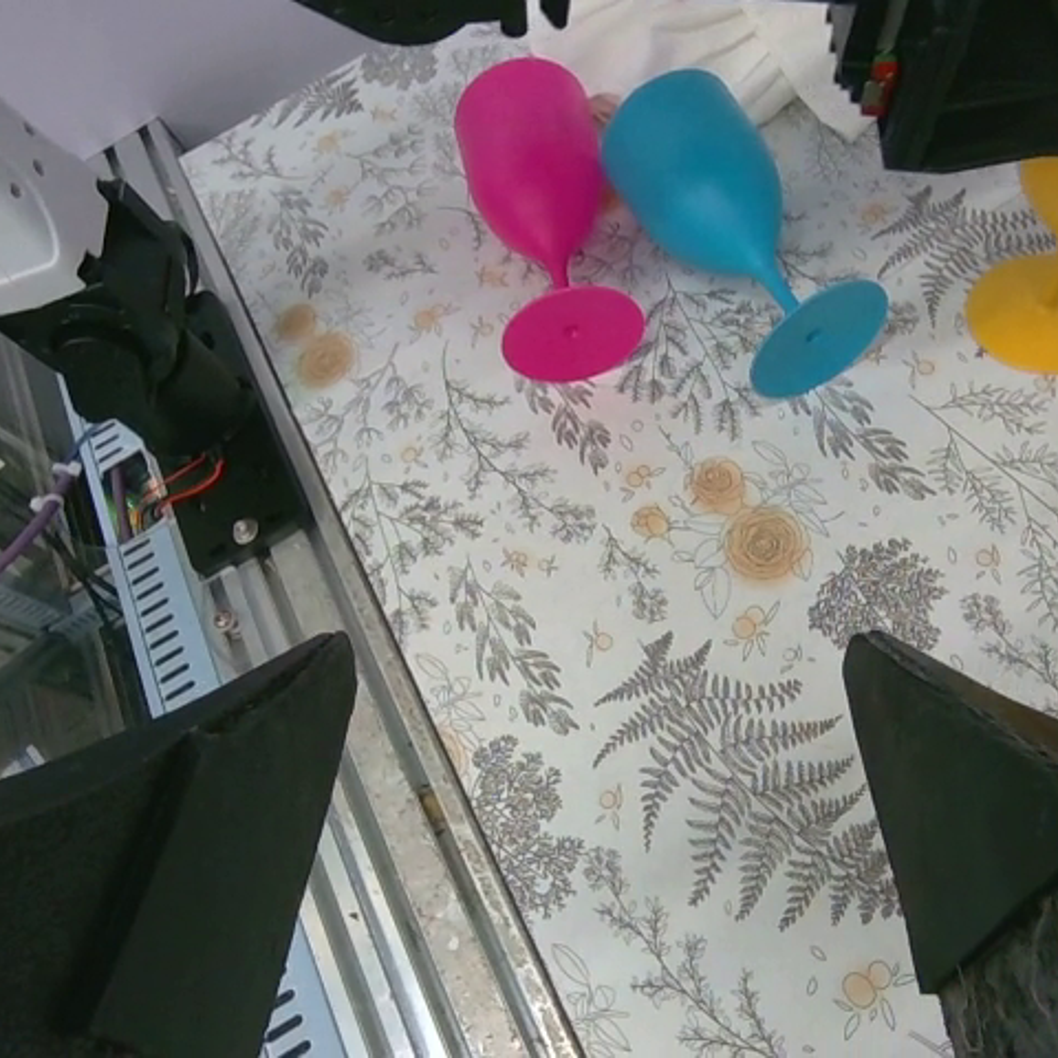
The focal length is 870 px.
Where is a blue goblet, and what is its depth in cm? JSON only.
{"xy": [688, 159], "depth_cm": 43.6}
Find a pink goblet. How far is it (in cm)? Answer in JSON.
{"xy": [525, 131], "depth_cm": 46.3}
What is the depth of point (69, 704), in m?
0.519
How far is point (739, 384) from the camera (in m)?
0.457
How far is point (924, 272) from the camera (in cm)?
46.4
